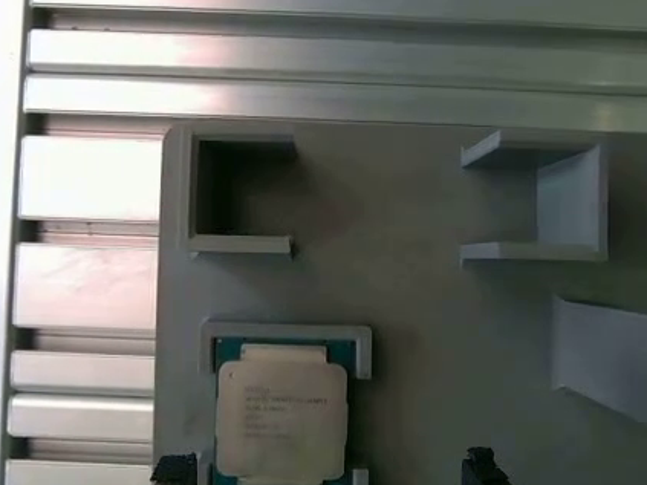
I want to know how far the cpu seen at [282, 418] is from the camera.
Approximately 20.1 centimeters.
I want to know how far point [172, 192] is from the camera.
Approximately 21.8 centimeters.
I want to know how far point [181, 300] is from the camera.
Approximately 21.5 centimeters.
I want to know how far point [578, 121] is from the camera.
Approximately 23.1 centimeters.
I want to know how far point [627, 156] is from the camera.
Approximately 22.5 centimeters.
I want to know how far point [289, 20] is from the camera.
Approximately 22.6 centimeters.
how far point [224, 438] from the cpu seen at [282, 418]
Approximately 2.0 centimeters.
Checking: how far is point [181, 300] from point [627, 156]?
Approximately 17.0 centimeters.
